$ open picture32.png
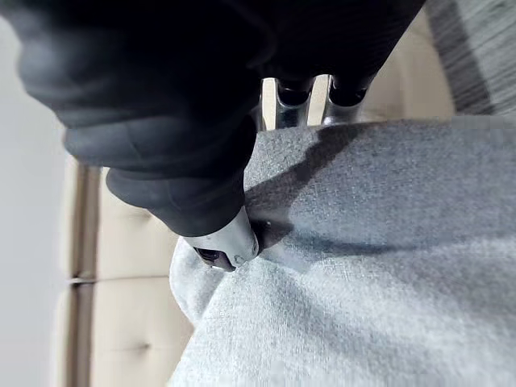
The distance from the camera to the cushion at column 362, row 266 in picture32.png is 0.089 m.
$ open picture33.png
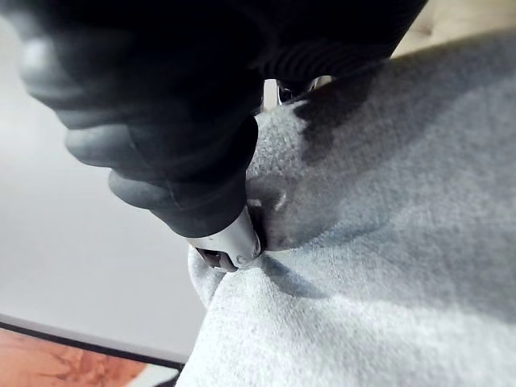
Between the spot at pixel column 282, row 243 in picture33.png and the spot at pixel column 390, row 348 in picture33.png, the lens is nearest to the spot at pixel column 390, row 348 in picture33.png.
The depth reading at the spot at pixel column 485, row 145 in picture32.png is 0.091 m.
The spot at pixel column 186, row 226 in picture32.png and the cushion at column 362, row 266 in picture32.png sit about 0.065 m from each other.
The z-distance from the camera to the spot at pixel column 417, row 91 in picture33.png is 0.077 m.
